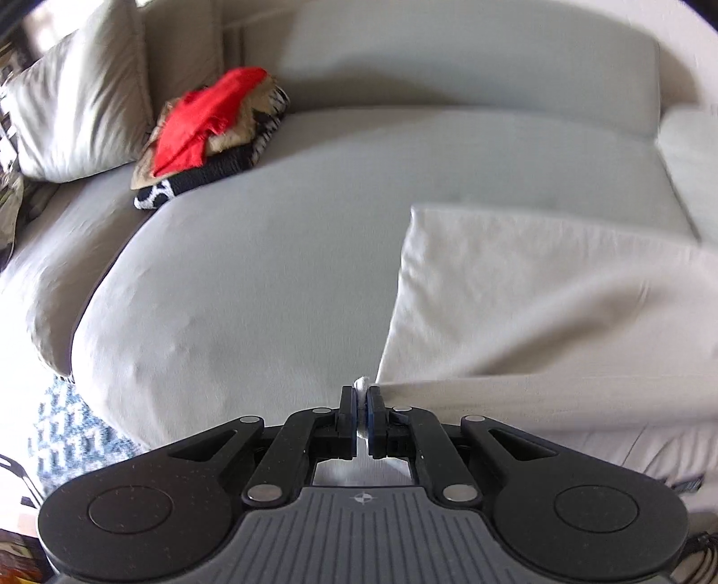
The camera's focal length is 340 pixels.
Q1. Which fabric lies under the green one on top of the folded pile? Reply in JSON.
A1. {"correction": "the fabric on top of the pile is red, not green", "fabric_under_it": "tan or brown"}

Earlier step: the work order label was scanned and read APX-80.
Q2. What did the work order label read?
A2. The work order label read APX-80.

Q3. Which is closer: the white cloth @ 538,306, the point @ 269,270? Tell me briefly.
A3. The white cloth sits closer.

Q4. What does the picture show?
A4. A black two-fingered gripper is at the edge of a pale grey sofa with a white cloth spread over part of it and a small pile of folded fabrics further back.

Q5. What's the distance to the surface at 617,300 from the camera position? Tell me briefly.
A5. About 8in.

